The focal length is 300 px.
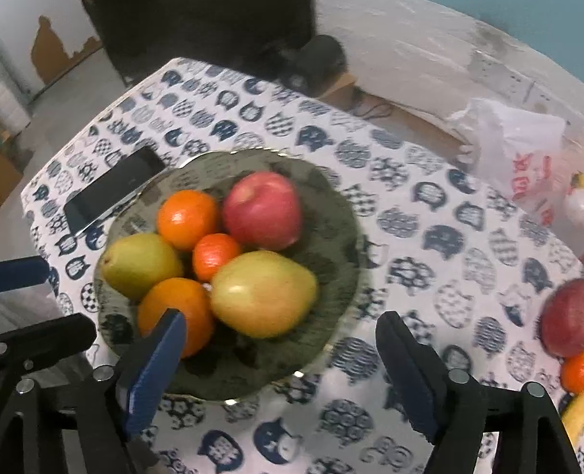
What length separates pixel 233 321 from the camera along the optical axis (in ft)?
0.668

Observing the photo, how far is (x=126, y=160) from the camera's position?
0.372 metres

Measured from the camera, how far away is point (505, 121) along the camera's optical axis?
0.504 m

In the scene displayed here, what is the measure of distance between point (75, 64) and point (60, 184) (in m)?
2.255

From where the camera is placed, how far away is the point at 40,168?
1024 millimetres

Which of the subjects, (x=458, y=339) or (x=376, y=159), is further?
(x=376, y=159)

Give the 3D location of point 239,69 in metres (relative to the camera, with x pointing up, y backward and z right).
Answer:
(0.460, -0.715, -0.141)

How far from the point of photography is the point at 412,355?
0.282 ft

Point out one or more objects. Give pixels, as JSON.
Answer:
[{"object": "bowl", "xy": [340, 235]}]

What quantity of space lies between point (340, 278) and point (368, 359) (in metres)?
0.080

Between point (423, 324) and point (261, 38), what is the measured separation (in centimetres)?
80.1

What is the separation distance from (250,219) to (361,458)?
216 millimetres

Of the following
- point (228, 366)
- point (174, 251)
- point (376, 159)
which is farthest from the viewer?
point (376, 159)

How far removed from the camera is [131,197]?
1.129ft

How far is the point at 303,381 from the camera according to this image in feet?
0.709

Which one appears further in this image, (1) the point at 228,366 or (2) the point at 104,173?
(2) the point at 104,173

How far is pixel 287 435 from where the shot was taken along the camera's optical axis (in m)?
0.191

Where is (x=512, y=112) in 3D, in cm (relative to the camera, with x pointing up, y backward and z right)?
(28.8, -50.3, 51.4)
